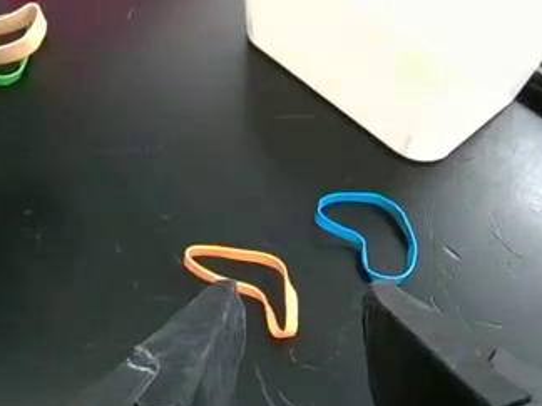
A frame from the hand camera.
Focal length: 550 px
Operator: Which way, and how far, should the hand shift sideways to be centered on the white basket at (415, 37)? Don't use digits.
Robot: three inches right
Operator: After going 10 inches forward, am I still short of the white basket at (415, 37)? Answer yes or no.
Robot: no
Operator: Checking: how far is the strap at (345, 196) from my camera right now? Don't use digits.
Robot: thirteen inches
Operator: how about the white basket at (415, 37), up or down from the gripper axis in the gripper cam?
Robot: up
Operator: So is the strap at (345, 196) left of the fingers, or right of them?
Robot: right
